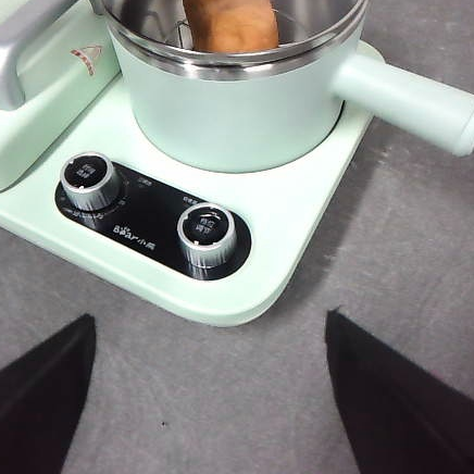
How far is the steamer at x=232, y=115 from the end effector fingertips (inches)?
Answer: It measures 7.0 in.
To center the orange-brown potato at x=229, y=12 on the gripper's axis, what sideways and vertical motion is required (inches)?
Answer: You'd move 0.5 in right and 3.0 in up.
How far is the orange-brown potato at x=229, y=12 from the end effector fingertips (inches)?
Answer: It measures 8.6 in.
